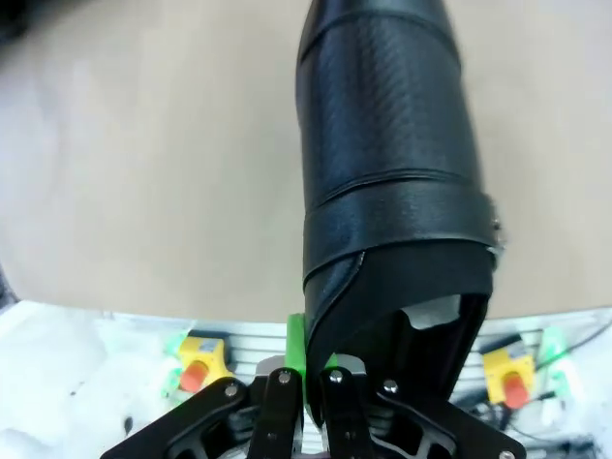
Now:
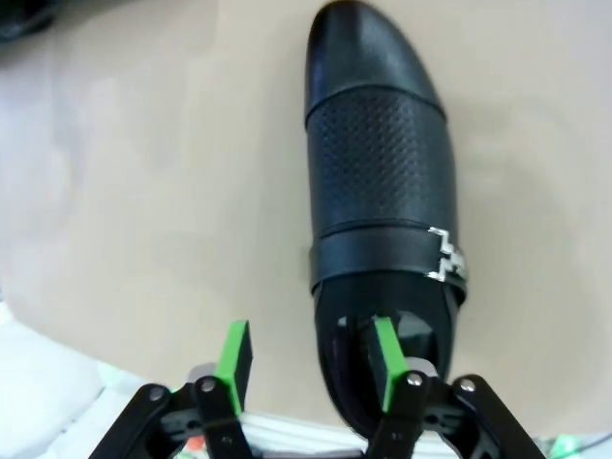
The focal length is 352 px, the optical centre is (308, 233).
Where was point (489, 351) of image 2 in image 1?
hidden
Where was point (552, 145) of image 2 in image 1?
hidden
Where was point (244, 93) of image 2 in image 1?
[188, 48]
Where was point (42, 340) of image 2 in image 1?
[47, 313]
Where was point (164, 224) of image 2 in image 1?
[138, 164]
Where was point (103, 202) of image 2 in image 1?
[88, 160]
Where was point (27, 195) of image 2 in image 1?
[22, 174]
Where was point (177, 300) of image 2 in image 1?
[156, 228]
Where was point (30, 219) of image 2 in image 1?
[26, 195]
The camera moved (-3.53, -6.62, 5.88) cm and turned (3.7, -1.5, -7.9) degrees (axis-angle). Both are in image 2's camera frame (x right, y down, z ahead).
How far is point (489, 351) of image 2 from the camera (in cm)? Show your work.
Same point in image 1: hidden, so can't triangulate
Depth by eye ~ 24.1 cm
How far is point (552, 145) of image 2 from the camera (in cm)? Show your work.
Same point in image 1: hidden, so can't triangulate
Depth by eye ~ 19.3 cm
